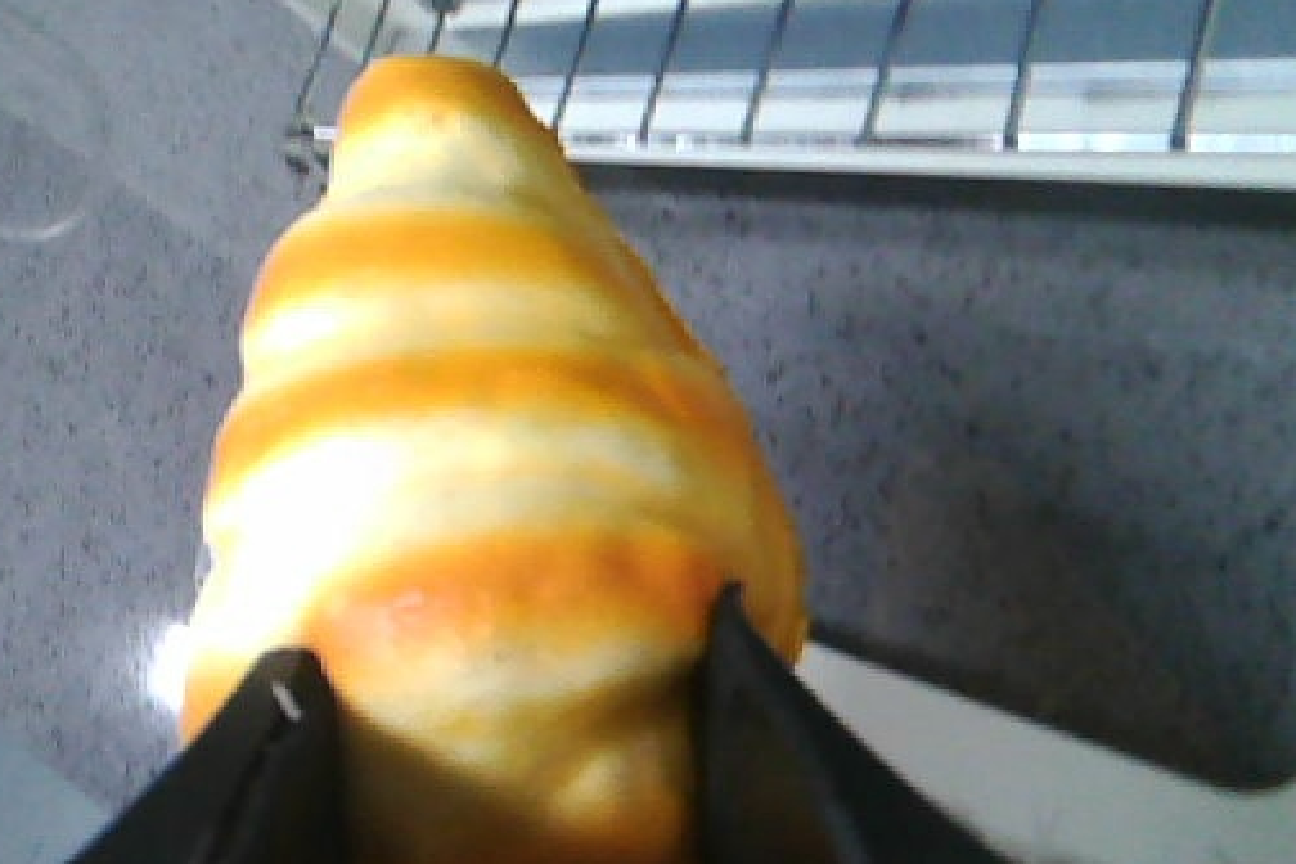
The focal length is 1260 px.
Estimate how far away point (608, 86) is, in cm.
29.7
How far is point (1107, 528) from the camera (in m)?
0.231
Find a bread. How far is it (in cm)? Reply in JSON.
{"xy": [492, 487], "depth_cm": 10.7}
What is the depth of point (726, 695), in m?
0.101
